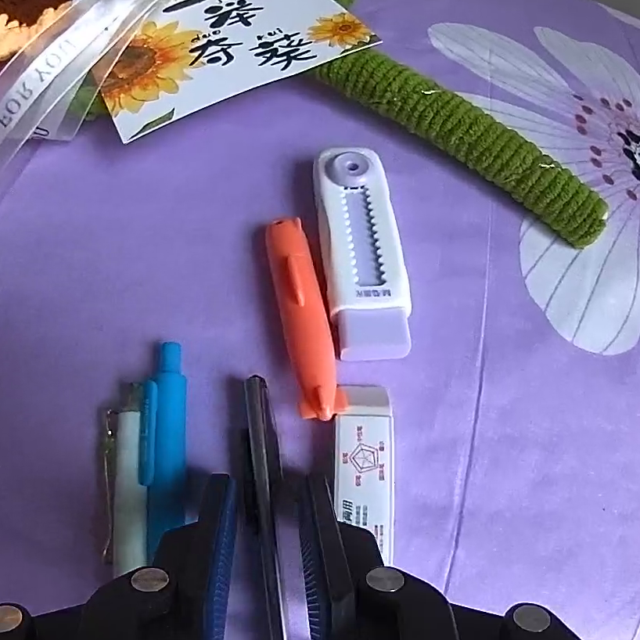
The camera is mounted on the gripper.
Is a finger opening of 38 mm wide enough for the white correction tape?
Yes.
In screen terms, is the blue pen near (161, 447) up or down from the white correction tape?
Down.
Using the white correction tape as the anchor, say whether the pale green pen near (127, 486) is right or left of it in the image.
Left.
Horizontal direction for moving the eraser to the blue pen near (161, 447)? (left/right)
Left.
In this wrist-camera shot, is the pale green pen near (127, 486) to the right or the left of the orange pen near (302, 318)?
Left.
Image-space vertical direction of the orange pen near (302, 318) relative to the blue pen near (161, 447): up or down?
Up.
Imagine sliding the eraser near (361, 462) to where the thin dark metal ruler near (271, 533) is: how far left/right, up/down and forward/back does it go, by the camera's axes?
23 mm to the left, then 19 mm down, then 2 mm forward.
